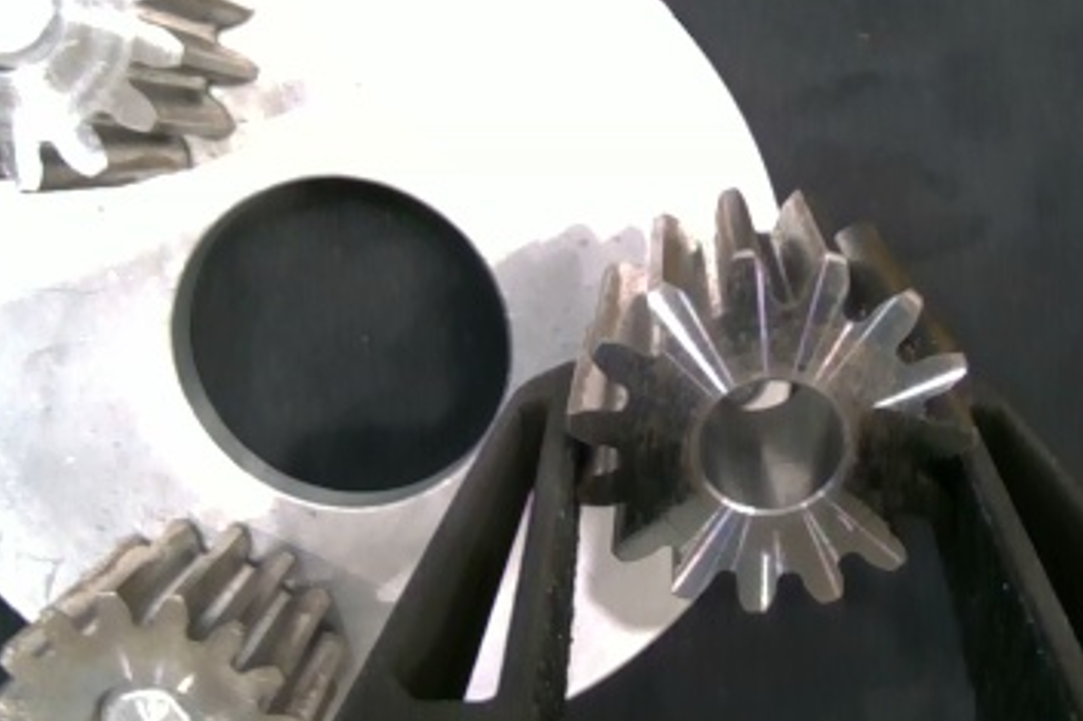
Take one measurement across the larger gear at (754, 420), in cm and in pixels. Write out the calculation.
Real size ≈ 4.3 cm
Edge pixels: (697, 595), (818, 224)
Size in pixels = √((818 - 697)² + (595 - 224)²) = 390 px
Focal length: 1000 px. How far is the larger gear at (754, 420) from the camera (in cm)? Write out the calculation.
Depth = focal length · real size / size in pixels = 1000 · 4.3 / 390 = 11.0 cm
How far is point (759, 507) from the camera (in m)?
0.11
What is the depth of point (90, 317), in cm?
14.1
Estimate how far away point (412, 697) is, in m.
0.08
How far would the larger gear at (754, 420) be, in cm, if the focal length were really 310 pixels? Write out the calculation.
Depth = focal length · real size / size in pixels = 310 · 4.3 / 390 = 3.4 cm
